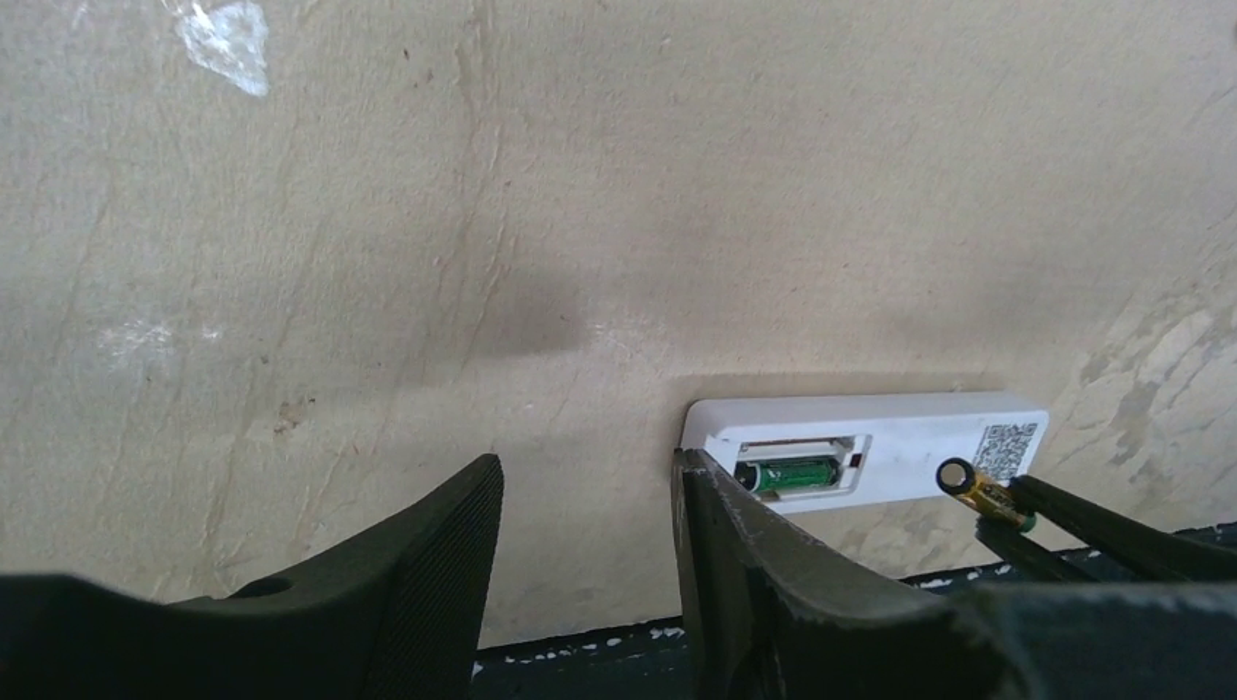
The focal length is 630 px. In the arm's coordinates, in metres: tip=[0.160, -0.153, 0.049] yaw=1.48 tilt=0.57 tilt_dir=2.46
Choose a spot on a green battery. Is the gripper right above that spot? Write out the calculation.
Green battery: at (801, 473)
Where the gripper would land: (552, 389)
Offset right in the image ~ 0.078 m
Offset up in the image ~ -0.034 m
Image right, in the arm's axes = (cos(yaw), sin(yaw)) = (cos(1.48), sin(1.48)) = (0.091, 0.996)
Image up, in the arm's axes = (-sin(yaw), cos(yaw)) = (-0.996, 0.091)
Move = offset right * image right + offset up * image up = 0.078 * (0.091, 0.996) + (-0.034) * (-0.996, 0.091) = (0.041, 0.075) m
Target = tip + move = (0.160, -0.153) + (0.041, 0.075) = (0.201, -0.078) m
Length of the move = sqrt(0.041**2 + 0.075**2) = 0.085 m
Lined up (within 0.02 m)? 0.085 >= 0.02, so no
